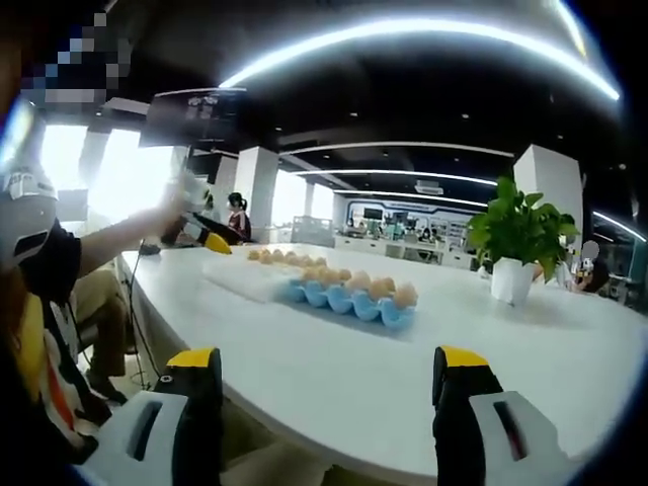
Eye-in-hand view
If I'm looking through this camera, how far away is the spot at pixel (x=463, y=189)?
roughly 494.4cm

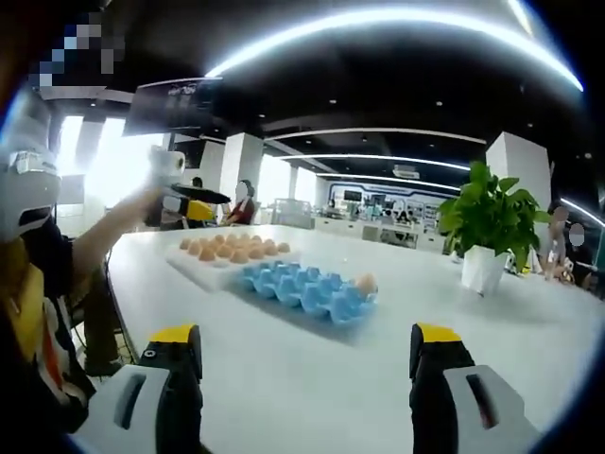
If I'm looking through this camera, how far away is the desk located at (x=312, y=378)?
roughly 16.2cm

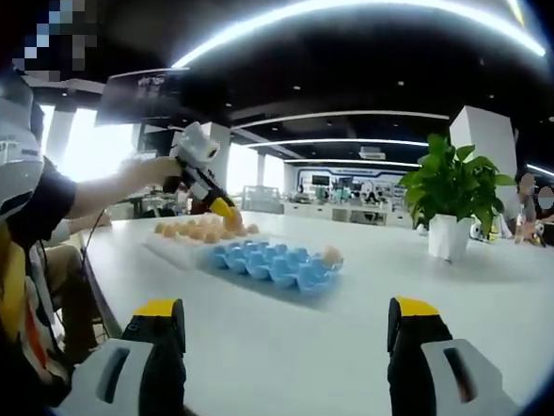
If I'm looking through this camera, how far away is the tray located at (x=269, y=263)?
roughly 33.0cm

